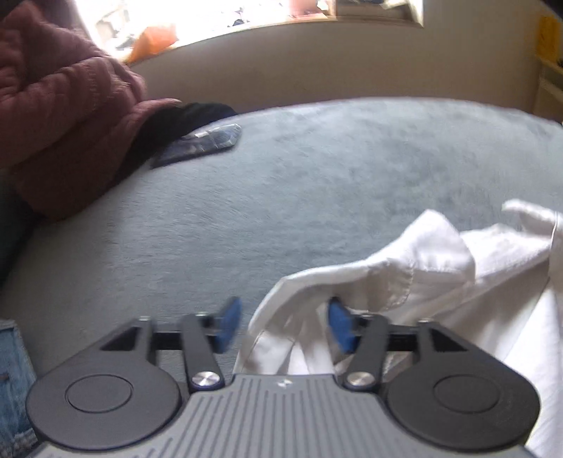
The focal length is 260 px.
> Where in the image can you see a grey-blue bed?
<316, 183>
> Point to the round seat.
I can't find the round seat in this picture.
